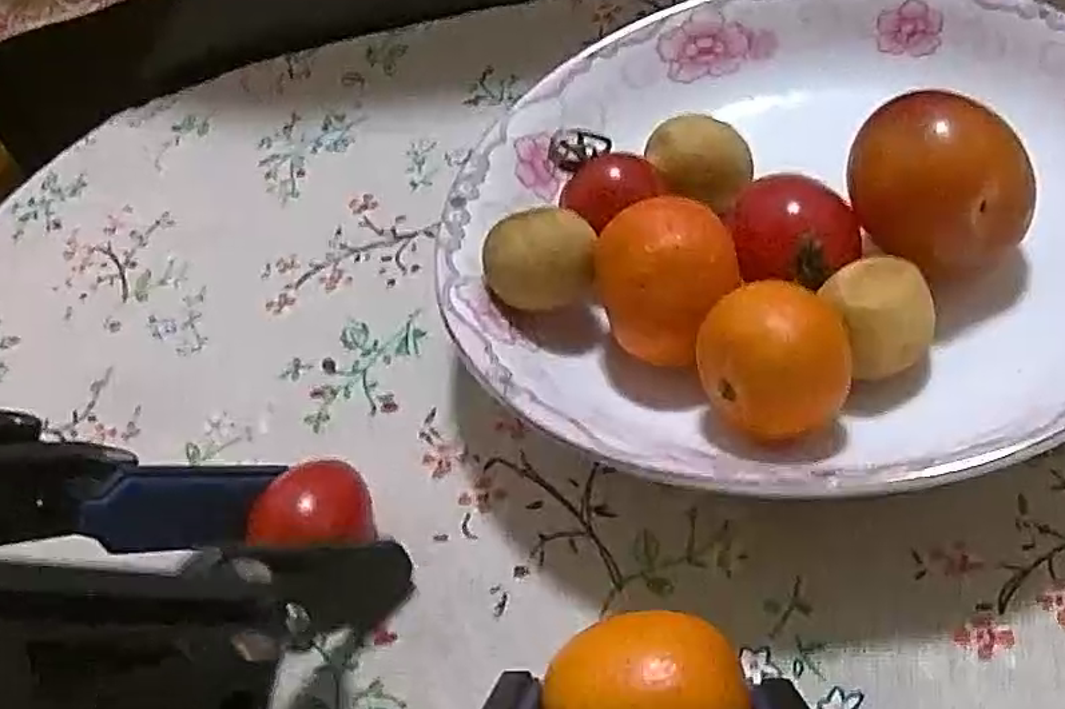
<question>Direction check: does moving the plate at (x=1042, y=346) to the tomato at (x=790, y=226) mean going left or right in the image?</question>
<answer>Left.</answer>
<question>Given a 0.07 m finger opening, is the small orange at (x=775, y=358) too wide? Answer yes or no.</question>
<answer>No.</answer>
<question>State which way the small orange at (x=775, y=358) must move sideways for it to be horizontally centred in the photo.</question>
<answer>Left.</answer>
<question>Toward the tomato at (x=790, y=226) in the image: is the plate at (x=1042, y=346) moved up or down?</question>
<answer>Up.</answer>
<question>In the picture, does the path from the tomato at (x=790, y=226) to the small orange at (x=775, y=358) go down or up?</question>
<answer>Down.</answer>
